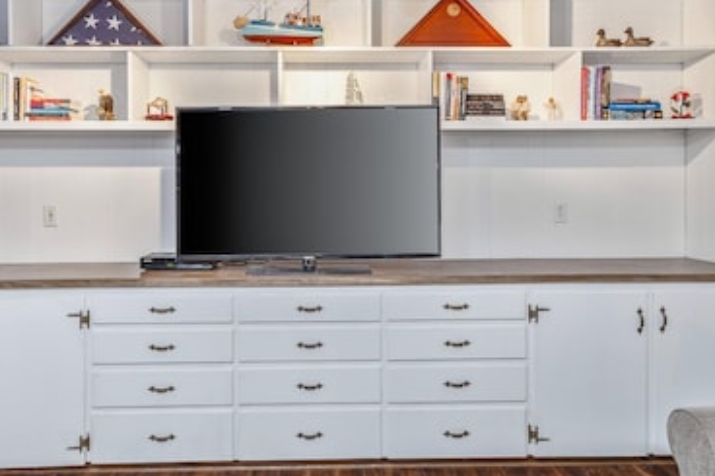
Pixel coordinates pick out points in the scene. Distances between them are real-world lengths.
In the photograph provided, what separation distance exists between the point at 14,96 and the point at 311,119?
1.45 metres

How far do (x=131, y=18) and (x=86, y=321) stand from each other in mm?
1533

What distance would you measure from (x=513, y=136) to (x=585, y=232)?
645 millimetres

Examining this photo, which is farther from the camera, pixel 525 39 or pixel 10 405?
pixel 525 39

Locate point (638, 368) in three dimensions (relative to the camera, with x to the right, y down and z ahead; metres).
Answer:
(1.26, 0.58, 3.33)

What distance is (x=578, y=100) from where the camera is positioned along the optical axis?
362 centimetres

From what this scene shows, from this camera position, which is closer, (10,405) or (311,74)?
(10,405)

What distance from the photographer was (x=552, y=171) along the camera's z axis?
386 centimetres

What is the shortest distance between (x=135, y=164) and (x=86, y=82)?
20.0 inches

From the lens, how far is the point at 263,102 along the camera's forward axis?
3.74 meters

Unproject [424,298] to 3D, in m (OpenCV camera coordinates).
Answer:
(0.30, 0.27, 3.22)

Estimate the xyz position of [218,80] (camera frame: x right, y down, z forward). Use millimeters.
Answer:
(-741, -838, 3717)

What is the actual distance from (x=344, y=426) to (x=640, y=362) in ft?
4.47

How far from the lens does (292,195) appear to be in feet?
11.1

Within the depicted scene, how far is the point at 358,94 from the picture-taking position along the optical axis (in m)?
3.63

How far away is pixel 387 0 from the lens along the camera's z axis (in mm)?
3703

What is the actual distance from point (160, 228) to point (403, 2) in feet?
5.74

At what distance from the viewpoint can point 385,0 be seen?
3.70 meters

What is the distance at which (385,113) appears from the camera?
3377 millimetres

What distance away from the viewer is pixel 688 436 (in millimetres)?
1917
